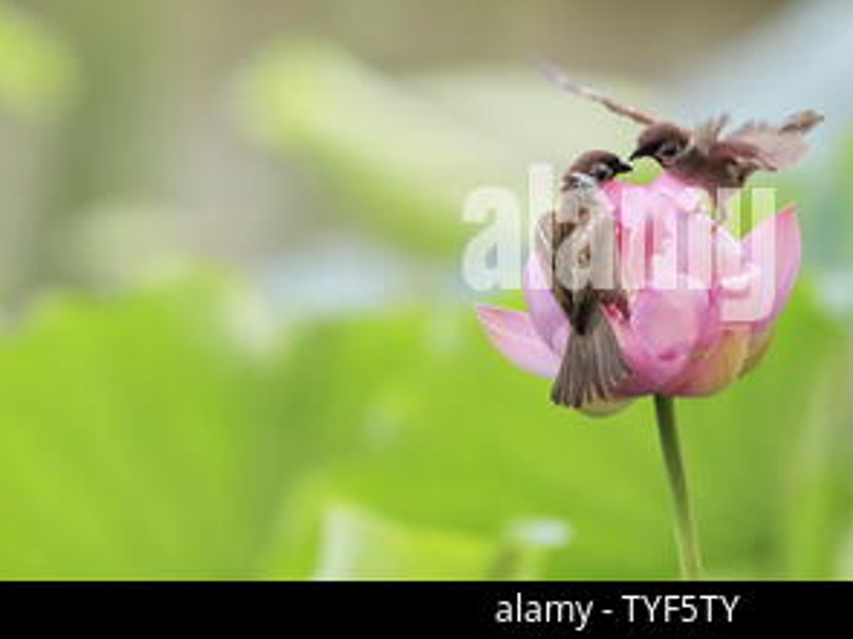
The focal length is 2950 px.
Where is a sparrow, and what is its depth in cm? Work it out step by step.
Position in the image: (709, 143)
Opposite edges: (547, 76), (799, 160)
Size in the image = √((799 - 547)² + (160 - 76)²) = 266 px
True size ≈ 13.6 cm
Depth = focal length × true size / size in the image = 2950 × 13.6 / 266 = 150.8 cm
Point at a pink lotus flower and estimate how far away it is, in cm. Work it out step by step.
Position in the image: (669, 296)
Opposite edges: (495, 345), (799, 255)
Size in the image = √((799 - 495)² + (345 - 255)²) = 317 px
True size ≈ 16.2 cm
Depth = focal length × true size / size in the image = 2950 × 16.2 / 317 = 150.8 cm
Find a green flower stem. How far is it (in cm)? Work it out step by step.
Position in the image: (678, 490)
Opposite edges: (660, 394), (695, 579)
Size in the image = √((695 - 660)² + (579 - 394)²) = 188 px
True size ≈ 10.1 cm
Depth = focal length × true size / size in the image = 2950 × 10.1 / 188 = 158.5 cm
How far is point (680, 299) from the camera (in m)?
1.50
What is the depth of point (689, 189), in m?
1.51
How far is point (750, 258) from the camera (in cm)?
152.1
